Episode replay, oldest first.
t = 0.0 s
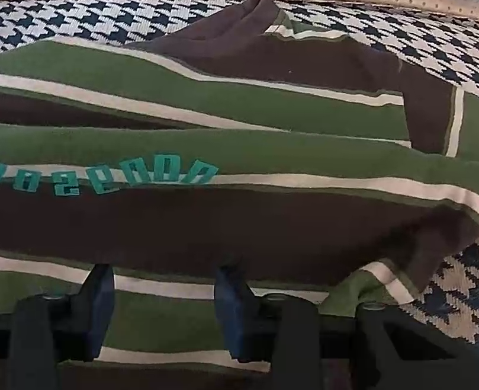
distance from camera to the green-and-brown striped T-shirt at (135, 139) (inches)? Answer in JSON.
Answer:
{"answer_in": 6.8}
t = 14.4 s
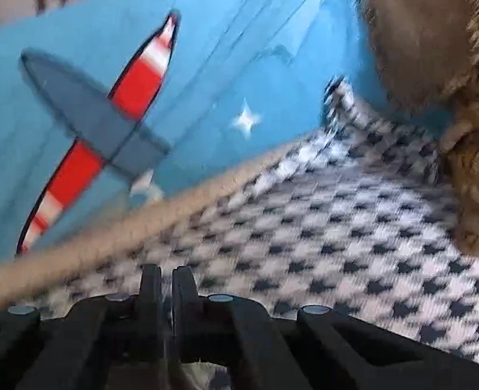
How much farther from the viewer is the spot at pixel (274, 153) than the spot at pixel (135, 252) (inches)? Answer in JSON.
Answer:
{"answer_in": 2.6}
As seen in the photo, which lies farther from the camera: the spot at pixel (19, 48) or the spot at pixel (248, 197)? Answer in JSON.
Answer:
{"answer": "spot at pixel (248, 197)"}
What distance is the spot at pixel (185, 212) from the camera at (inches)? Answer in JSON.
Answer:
{"answer_in": 12.7}
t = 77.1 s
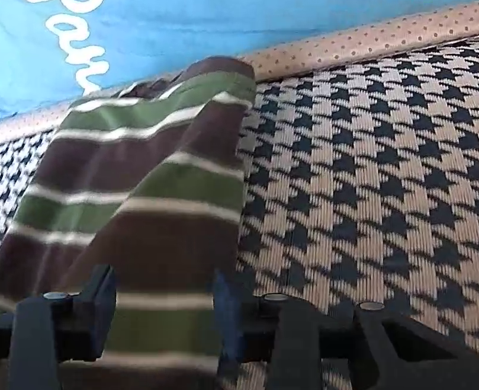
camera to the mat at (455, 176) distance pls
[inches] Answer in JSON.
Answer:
{"answer_in": 8.4}
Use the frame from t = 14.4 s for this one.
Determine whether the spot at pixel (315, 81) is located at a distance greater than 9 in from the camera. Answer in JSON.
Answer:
{"answer": true}
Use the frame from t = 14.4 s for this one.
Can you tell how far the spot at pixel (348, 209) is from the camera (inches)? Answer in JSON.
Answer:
{"answer_in": 12.2}
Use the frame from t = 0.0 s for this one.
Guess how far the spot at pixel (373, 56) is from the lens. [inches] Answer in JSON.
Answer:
{"answer_in": 10.0}
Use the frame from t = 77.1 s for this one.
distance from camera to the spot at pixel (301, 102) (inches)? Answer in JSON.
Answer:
{"answer_in": 11.8}
